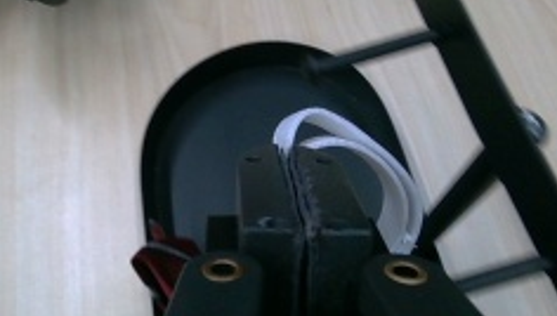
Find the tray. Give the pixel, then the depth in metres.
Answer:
[192, 123], 0.343 metres

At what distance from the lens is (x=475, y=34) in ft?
0.455

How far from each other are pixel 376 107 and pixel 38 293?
23.8 centimetres

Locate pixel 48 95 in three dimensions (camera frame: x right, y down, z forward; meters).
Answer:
(-0.167, -0.045, 0.358)

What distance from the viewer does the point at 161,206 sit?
0.321 m

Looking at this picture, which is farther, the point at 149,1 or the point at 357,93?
the point at 149,1

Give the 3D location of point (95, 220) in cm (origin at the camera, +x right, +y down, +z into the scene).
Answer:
(-11.8, 4.0, 32.1)

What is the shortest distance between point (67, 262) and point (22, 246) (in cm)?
3.3

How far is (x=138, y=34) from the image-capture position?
1.238ft

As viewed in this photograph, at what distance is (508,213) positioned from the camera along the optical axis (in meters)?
0.322

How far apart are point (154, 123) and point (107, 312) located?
0.391ft

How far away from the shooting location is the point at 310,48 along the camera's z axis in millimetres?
333

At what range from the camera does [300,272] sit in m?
0.079

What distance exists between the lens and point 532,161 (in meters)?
0.128

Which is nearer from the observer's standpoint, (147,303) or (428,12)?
(428,12)

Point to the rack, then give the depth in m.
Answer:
(466, 67), 0.146 m

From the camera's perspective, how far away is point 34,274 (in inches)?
12.14

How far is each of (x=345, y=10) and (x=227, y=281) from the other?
0.342 meters

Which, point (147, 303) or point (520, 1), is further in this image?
point (520, 1)
